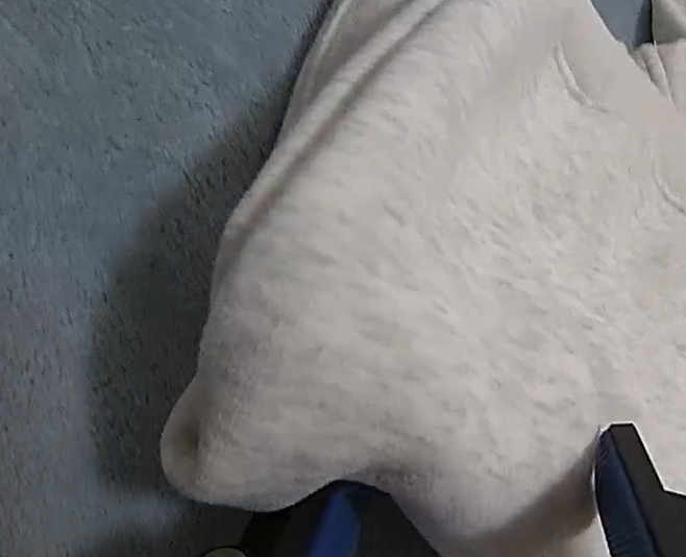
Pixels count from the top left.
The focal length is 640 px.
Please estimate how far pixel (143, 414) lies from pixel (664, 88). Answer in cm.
29.5
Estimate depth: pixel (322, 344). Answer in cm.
9.5
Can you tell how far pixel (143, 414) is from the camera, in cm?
11.2
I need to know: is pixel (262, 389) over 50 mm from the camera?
yes
